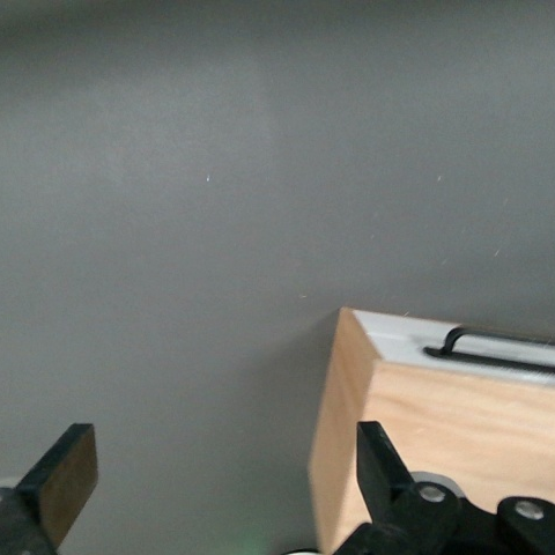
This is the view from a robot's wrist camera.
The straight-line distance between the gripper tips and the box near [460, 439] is 35.1 centimeters.
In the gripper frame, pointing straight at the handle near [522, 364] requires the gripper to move down.
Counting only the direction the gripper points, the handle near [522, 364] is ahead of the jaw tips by 30.7 centimeters.
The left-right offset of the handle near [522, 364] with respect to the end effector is 29.4 centimeters to the right.
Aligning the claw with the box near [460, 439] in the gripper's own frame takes 20.9 centimeters to the right and 11.4 centimeters down.
